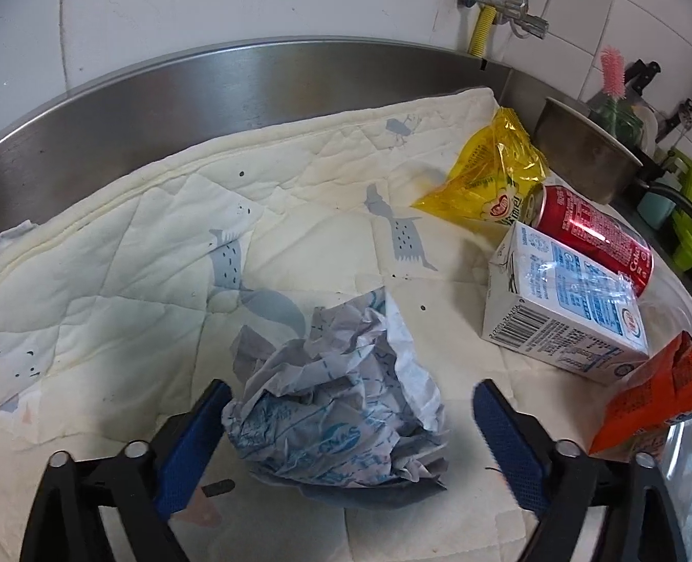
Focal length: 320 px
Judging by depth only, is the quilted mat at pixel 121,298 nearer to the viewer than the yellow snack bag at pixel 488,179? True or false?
true
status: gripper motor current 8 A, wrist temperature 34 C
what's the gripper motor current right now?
the gripper motor current is 8 A.
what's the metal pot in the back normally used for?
cooking food
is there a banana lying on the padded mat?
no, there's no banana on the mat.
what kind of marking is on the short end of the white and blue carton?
a black barcode
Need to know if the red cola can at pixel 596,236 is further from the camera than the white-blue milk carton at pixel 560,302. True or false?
true
